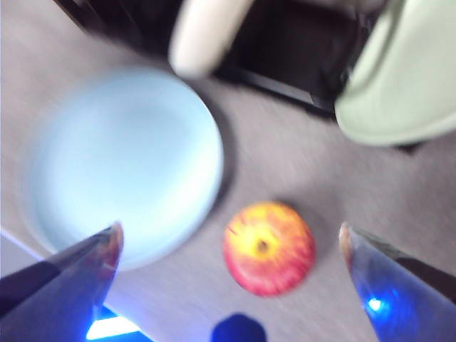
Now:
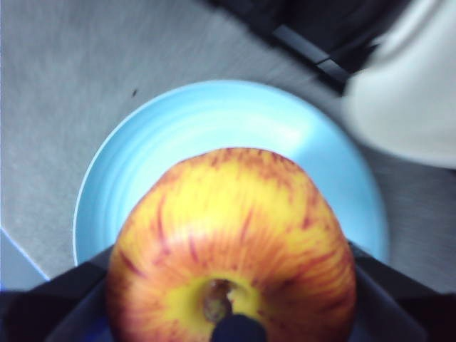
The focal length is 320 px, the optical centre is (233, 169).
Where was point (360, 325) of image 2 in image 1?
on the gripper
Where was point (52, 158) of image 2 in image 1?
[9, 155]
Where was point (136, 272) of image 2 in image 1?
moved
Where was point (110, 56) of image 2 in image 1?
[44, 82]
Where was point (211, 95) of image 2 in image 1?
[106, 85]
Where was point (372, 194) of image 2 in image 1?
[212, 117]
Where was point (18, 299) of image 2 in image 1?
on the gripper
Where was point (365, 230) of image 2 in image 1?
[213, 141]
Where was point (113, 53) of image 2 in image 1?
[45, 79]
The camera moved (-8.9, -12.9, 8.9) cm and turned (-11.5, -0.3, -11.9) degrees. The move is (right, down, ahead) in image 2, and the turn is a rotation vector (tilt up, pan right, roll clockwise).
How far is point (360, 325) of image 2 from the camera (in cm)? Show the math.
Same point in image 1: it moves with the camera, so can't triangulate
Depth ~ 10.0 cm
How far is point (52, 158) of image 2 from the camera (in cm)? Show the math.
Same point in image 1: (9, 155)
Lens distortion: small
With the camera's turn undone = (9, 155) rotated by (11.5, 0.3, 11.9) degrees = (16, 41)
Parallax in y = 41 - 158 = -117 px
Pixels from centre = 41 - 169 = -128 px
Depth = (focal length * move down - pixels from centre * move ahead) / parallax = (320 * (-12.9) - (-128) * 8.9) / (-117) = (-4128 - (-1139.2)) / (-117) = -2988.8 / (-117) = 25.5 cm
